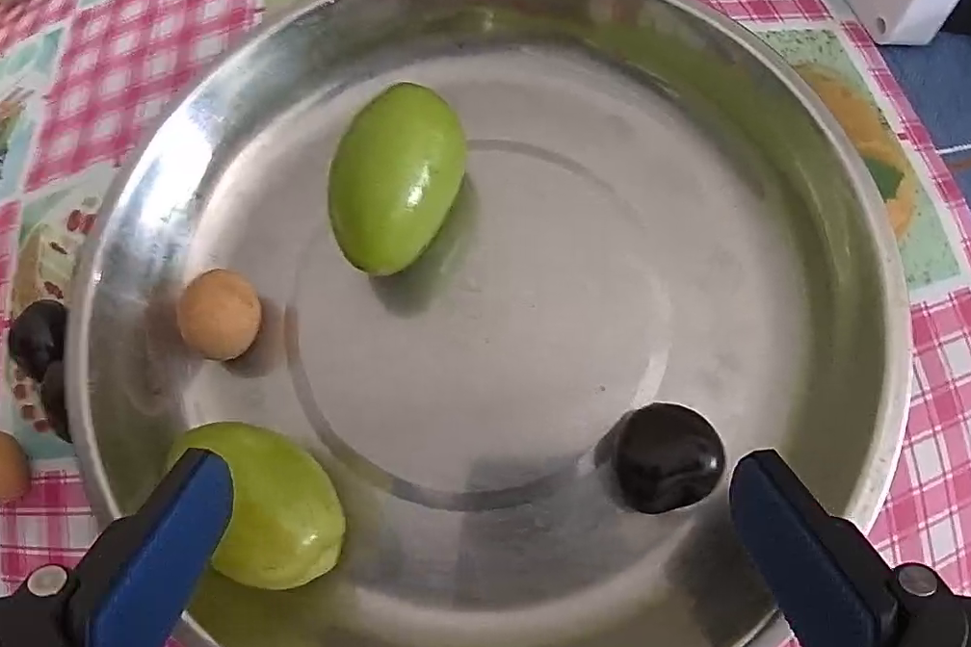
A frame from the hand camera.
(1) Say the depth of the green mango at (396, 168).
Solution: 15.2 centimetres.
(2) open gripper how much for the green mango at (396, 168)?
Solution: 3.5 centimetres.
(3) So how far away from us is the small glossy dark plum at (54, 390) in this picture?
Solution: 15.4 centimetres.
(4) What distance is the dark fruit at (669, 459) from the camera at?
Solution: 12.8 centimetres.
